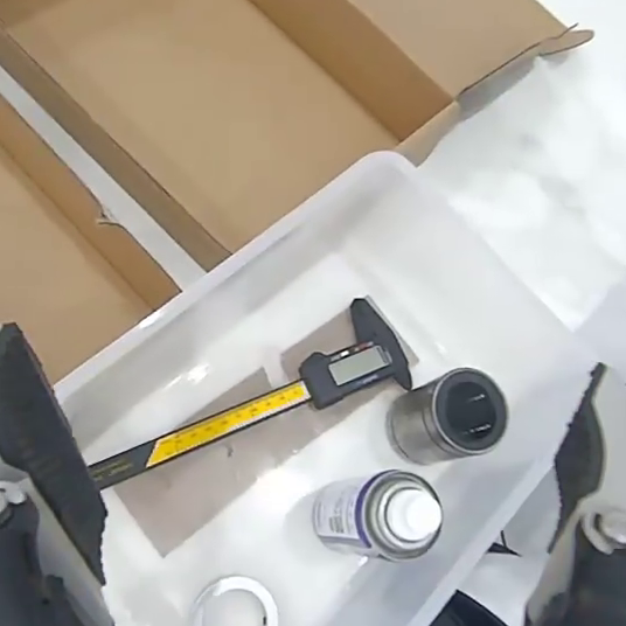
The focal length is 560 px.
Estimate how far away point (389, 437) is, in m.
0.383
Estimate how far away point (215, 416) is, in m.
0.348
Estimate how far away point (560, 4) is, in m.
0.588
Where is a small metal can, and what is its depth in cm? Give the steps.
Location: (389, 516)
Edge pixels: (376, 473), (376, 556)
Size in pixels = 556 − 473 = 83 px
True size ≈ 3.8 cm
Distance from the camera = focal length × true size / size in pixels = 560 × 3.8 / 83 = 25.6 cm
